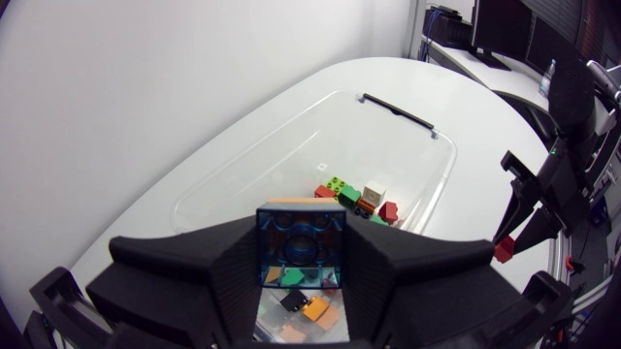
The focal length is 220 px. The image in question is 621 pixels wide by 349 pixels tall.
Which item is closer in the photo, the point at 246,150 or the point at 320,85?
the point at 246,150

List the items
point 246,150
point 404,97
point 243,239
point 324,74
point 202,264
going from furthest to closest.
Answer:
point 324,74, point 404,97, point 246,150, point 243,239, point 202,264

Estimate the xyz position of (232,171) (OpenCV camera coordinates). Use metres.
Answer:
(-0.072, 0.014, 0.222)

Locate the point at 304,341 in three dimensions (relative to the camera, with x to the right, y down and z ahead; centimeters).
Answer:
(0.4, 25.3, 22.4)

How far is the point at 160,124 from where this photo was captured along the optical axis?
40.0 centimetres

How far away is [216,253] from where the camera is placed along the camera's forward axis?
0.046m

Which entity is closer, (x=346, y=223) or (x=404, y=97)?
(x=346, y=223)

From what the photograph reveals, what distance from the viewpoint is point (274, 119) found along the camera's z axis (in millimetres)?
552

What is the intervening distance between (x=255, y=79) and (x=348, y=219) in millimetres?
552

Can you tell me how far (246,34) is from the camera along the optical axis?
0.461 metres

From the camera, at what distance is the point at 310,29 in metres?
0.618

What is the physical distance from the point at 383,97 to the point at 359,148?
0.354 metres

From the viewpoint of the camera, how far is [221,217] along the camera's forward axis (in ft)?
0.754

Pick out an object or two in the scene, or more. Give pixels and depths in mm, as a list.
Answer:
- orange brick (315, 308): 232 mm

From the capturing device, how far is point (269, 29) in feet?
1.652

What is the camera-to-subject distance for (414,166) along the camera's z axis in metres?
0.274

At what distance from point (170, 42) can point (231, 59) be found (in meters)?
0.165

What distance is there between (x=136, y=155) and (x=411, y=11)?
1.066 m
